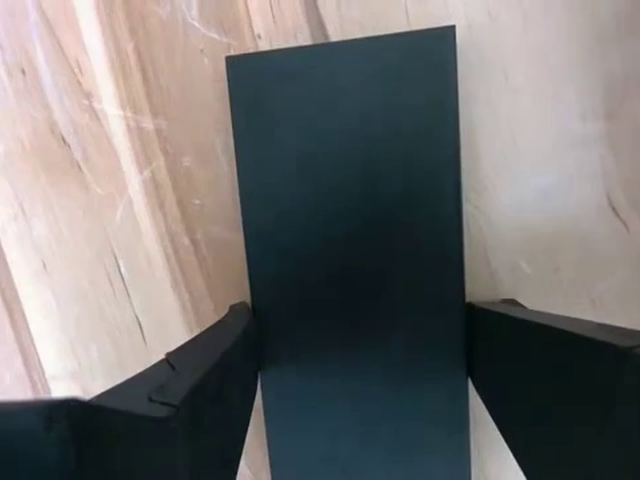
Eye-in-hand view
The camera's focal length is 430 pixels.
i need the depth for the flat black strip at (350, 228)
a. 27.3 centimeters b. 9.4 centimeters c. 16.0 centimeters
b. 9.4 centimeters
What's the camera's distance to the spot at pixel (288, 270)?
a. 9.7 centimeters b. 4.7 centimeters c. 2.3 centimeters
a. 9.7 centimeters
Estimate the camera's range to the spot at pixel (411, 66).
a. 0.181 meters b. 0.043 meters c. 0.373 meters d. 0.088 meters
d. 0.088 meters
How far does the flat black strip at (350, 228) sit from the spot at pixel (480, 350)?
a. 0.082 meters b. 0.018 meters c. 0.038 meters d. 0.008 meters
c. 0.038 meters
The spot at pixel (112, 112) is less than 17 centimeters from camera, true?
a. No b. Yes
b. Yes
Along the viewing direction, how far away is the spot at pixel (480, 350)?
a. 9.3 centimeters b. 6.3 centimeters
a. 9.3 centimeters
